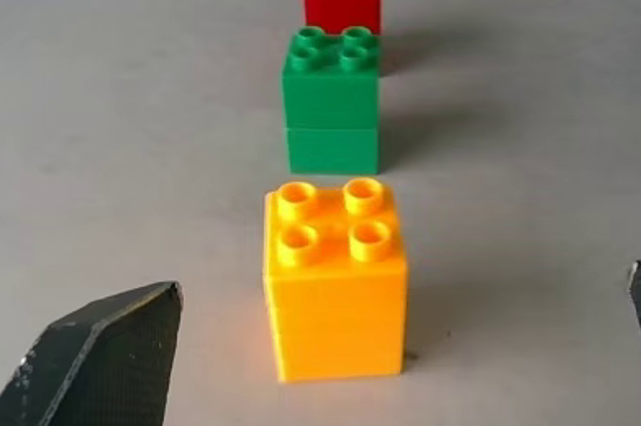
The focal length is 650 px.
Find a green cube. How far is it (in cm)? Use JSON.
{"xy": [331, 72], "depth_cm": 20.2}
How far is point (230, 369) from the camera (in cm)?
16.3
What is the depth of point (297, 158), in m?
0.220
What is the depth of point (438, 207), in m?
0.209
